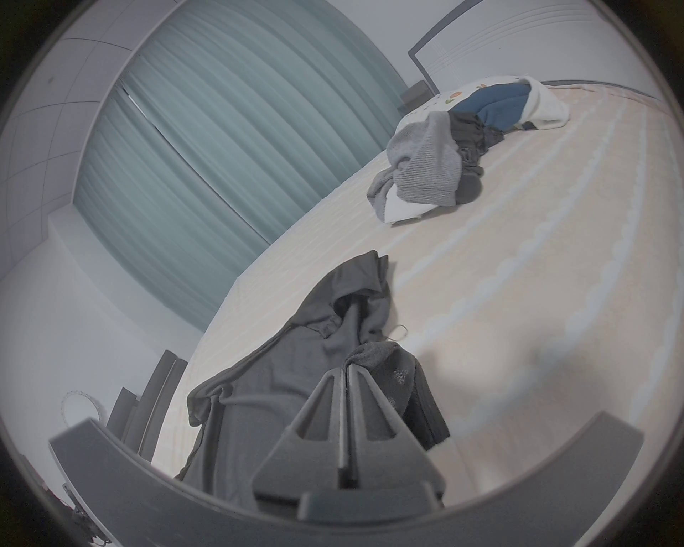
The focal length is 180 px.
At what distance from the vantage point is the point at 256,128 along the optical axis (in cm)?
105.4

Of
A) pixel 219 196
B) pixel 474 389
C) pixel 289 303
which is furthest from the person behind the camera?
pixel 219 196

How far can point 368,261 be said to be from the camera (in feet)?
0.69

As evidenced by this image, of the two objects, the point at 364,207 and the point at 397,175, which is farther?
the point at 364,207

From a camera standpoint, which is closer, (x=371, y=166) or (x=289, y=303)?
(x=289, y=303)

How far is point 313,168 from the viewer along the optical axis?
126.9cm

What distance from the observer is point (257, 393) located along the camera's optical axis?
229mm

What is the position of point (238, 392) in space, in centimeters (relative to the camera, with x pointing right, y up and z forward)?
(-18.0, -20.7, 26.1)

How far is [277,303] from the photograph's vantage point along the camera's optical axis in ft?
1.33

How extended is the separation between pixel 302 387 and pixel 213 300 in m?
2.11

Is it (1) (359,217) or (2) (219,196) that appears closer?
(1) (359,217)

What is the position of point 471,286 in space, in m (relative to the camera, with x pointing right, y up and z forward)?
(0.117, -0.011, 0.144)

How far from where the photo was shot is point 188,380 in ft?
1.70

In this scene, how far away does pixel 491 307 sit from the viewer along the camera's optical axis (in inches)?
4.75

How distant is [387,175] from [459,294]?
0.914 feet

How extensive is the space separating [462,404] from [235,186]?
1665 mm

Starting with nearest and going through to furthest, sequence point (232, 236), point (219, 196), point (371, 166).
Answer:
point (371, 166)
point (219, 196)
point (232, 236)

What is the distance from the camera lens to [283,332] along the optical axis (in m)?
0.28

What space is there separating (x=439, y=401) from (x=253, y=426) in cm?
23.0

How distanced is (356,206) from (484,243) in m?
0.41

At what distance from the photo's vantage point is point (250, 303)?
1.857 feet

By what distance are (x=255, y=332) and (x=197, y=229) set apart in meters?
1.57

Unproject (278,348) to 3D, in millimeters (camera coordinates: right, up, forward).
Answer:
(-99, -119, 271)
